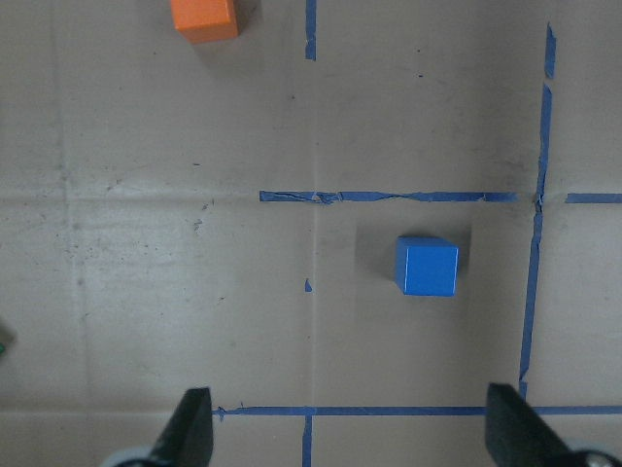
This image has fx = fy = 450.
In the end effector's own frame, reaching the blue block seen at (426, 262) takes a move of 3.6 inches right, 0.1 inches up and 10.4 inches forward.
